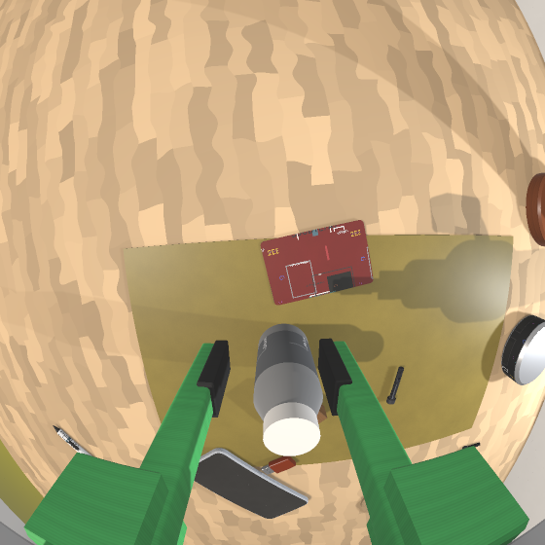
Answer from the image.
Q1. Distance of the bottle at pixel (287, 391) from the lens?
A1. From the viewpoint of this photo, the bottle at pixel (287, 391) is 142 millimeters away.

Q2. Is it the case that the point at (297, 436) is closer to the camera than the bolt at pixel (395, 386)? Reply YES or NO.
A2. YES

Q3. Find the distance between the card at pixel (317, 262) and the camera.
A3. The camera is separated from the card at pixel (317, 262) by 219 millimeters.

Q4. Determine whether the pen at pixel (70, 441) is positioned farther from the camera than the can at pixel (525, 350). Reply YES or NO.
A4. YES

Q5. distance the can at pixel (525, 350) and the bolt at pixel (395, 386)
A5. Between the can at pixel (525, 350) and the bolt at pixel (395, 386), the distance is 166 millimeters.

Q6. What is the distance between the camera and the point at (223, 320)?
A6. The point at (223, 320) has a depth from the camera of 229 millimeters.

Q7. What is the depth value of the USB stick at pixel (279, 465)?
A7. The USB stick at pixel (279, 465) is at a depth of 255 millimeters.

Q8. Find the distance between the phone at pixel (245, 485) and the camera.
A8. The distance from the camera to the phone at pixel (245, 485) is 263 millimeters.

